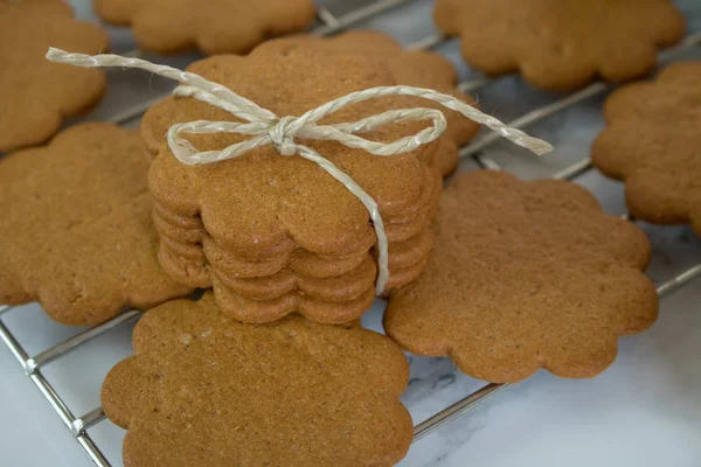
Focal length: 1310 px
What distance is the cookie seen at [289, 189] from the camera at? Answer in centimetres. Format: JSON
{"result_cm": 31.9}
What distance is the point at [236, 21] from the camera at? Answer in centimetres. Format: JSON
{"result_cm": 40.9}
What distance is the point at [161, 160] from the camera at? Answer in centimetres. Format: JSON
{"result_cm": 32.5}
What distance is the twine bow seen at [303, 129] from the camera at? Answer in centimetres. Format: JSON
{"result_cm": 31.9}
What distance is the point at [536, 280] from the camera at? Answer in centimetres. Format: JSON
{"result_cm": 34.5}
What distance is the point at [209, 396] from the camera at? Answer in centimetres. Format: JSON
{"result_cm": 32.0}
